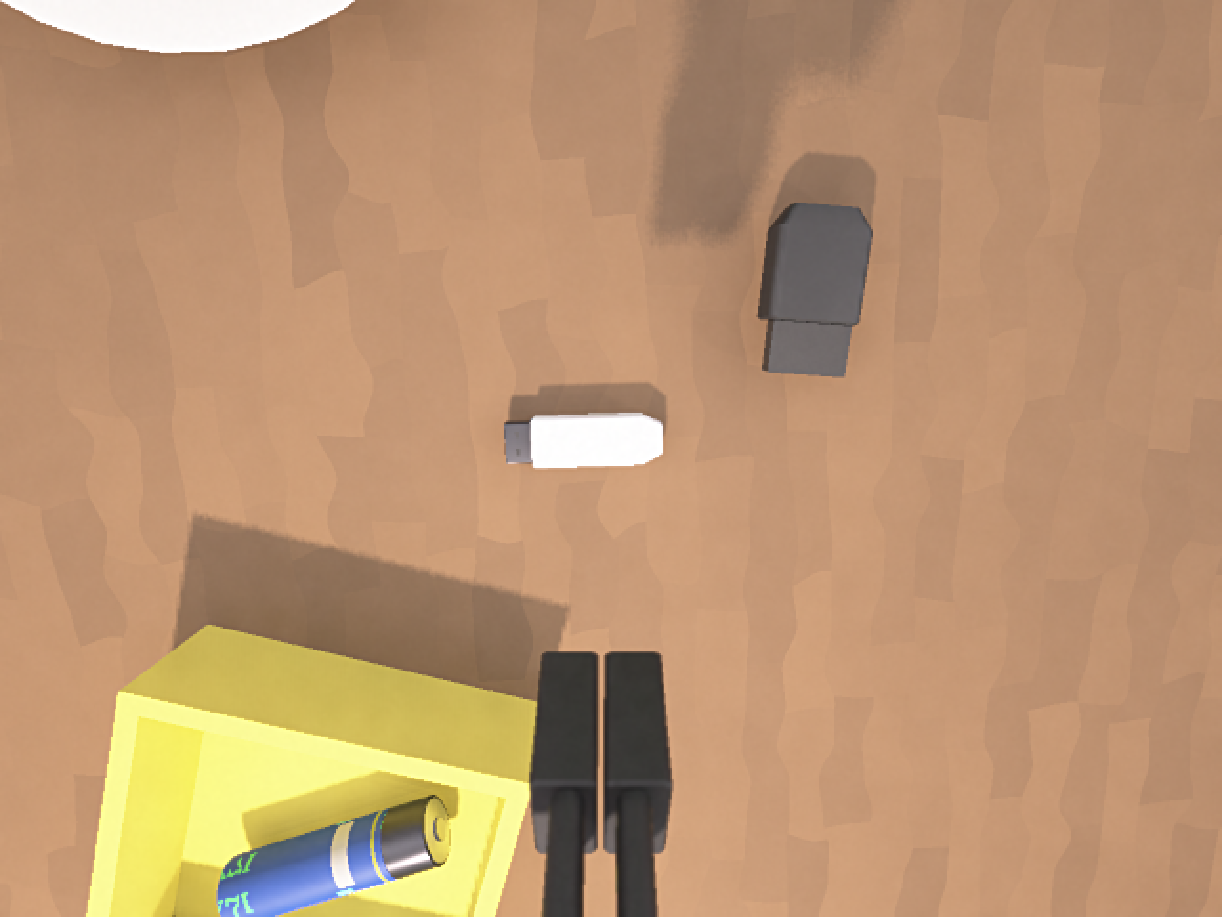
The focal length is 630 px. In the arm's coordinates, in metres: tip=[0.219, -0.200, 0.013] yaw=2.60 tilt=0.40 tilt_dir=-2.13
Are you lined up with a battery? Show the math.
Battery: pixel (337, 860)
Going straight down, the gripper lands at: (599, 530)
Gap right in the image ≈ -0.081 m
Gap up in the image ≈ -0.100 m
Image right, in the arm's axes = (cos(yaw), sin(yaw)) = (cos(2.60), sin(2.60)) = (-0.857, 0.516)
Image up, in the arm's axes = (-sin(yaw), cos(yaw)) = (-0.516, -0.857)
Move = gap right × image right + gap up × image up = -0.081 × (-0.857, 0.516) + (-0.100) × (-0.516, -0.857) = (0.121, 0.044) m
Target = tip + move = (0.219, -0.200) + (0.121, 0.044) = (0.340, -0.156) m
Distance to move = √(0.121² + 0.044²) = 0.129 m
Lined up (within 0.02 m)? 0.129 ≥ 0.02, so no
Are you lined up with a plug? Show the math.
Plug: pixel (583, 440)
Going straight down, the gripper lands at: (599, 530)
Gap right in the image ≈ -0.005 m
Gap up in the image ≈ 0.031 m
Image right, in the arm's axes = (cos(yaw), sin(yaw)) = (cos(2.60), sin(2.60)) = (-0.857, 0.516)
Image up, in the arm's axes = (-sin(yaw), cos(yaw)) = (-0.516, -0.857)
Move = gap right × image right + gap up × image up = -0.005 × (-0.857, 0.516) + 0.031 × (-0.516, -0.857) = (-0.012, -0.029) m
Target = tip + move = (0.219, -0.200) + (-0.012, -0.029) = (0.207, -0.229) m
Distance to move = √((-0.012)² + (-0.029)²) = 0.031 m
Lined up (within 0.02 m)? 0.031 ≥ 0.02, so no
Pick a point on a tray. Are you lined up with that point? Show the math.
Tray: pixel (279, 795)
Going straight down, the gripper lands at: (599, 530)
Gap right in the image ≈ -0.108 m
Gap up in the image ≈ -0.093 m
Image right, in the arm's axes = (cos(yaw), sin(yaw)) = (cos(2.60), sin(2.60)) = (-0.857, 0.516)
Image up, in the arm's axes = (-sin(yaw), cos(yaw)) = (-0.516, -0.857)
Move = gap right × image right + gap up × image up = -0.108 × (-0.857, 0.516) + (-0.093) × (-0.516, -0.857) = (0.141, 0.024) m
Target = tip + move = (0.219, -0.200) + (0.141, 0.024) = (0.360, -0.176) m
Distance to move = √(0.141² + 0.024²) = 0.143 m
Lined up (within 0.02 m)? 0.143 ≥ 0.02, so no
